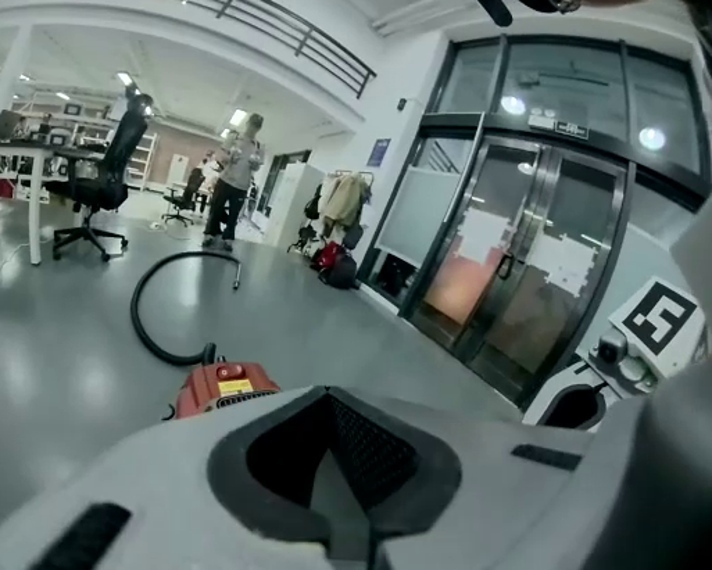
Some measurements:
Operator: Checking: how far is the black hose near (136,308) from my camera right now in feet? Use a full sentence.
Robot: The depth of the black hose near (136,308) is 2.4 feet.
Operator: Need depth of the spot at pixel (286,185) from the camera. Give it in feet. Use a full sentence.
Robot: The estimated depth of the spot at pixel (286,185) from the camera is 12.4 feet.
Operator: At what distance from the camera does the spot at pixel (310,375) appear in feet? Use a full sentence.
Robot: Looking through the camera, the spot at pixel (310,375) is about 3.4 feet away.
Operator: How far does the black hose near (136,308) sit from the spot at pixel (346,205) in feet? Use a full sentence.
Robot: As the crow flies, the spot at pixel (346,205) to the black hose near (136,308) is 7.8 feet.
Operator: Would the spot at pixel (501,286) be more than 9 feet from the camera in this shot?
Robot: No.
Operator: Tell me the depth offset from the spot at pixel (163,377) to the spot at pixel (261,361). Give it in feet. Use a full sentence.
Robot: The distance from the camera to the spot at pixel (261,361) exceeds that to the spot at pixel (163,377) by 1.3 feet.
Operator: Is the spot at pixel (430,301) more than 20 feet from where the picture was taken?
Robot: No.
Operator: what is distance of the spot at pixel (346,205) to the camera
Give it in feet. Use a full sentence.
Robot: The spot at pixel (346,205) appears at a camera distance of 8.4 feet.
